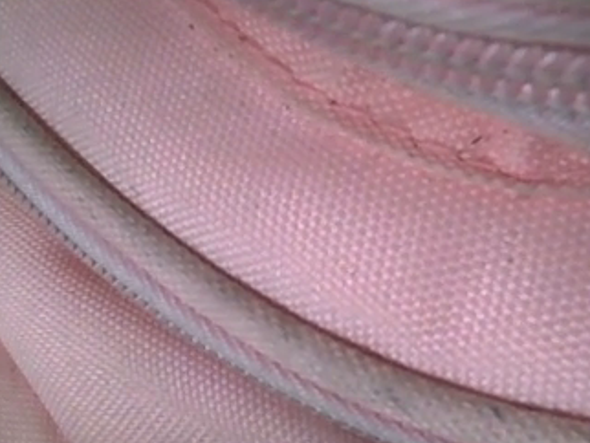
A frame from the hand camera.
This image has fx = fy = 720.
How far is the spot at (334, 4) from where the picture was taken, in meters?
0.068

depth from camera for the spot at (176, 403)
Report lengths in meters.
0.072

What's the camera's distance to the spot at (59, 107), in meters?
0.079

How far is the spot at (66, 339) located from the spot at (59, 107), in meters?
0.026

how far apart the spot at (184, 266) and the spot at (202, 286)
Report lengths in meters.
0.004

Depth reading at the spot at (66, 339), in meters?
0.081

